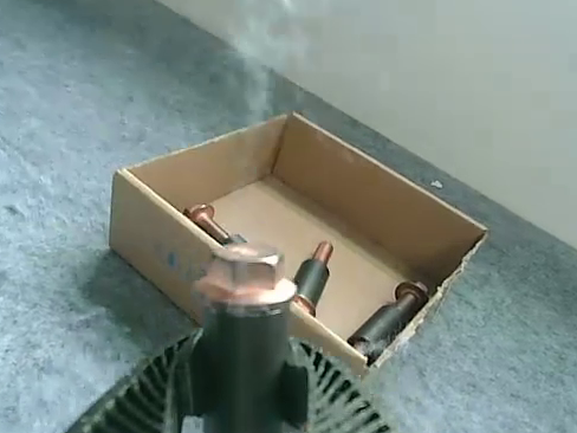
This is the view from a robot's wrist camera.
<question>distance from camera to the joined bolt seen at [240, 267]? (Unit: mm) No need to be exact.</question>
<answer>104mm</answer>
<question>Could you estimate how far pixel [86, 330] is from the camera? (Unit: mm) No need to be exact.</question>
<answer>240mm</answer>
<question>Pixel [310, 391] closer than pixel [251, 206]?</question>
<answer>yes</answer>
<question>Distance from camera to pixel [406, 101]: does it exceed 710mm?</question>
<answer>no</answer>
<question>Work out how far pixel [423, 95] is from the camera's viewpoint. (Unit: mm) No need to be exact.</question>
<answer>472mm</answer>
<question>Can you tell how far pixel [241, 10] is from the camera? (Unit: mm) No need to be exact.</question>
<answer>555mm</answer>
